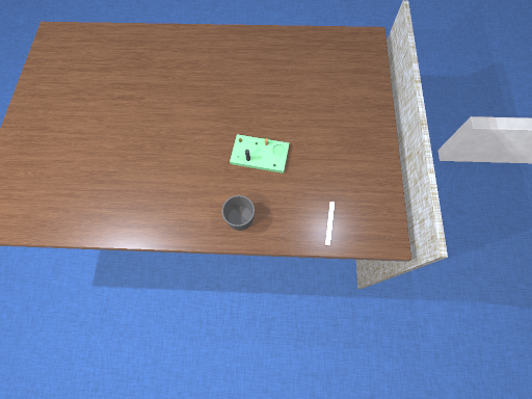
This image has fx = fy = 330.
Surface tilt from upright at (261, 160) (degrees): 89
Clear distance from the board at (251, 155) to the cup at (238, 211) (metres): 0.135
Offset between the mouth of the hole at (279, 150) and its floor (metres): 0.005
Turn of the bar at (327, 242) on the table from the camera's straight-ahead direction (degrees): 13
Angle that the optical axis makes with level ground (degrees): 69
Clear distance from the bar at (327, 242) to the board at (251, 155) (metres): 0.181
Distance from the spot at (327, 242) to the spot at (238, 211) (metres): 0.298
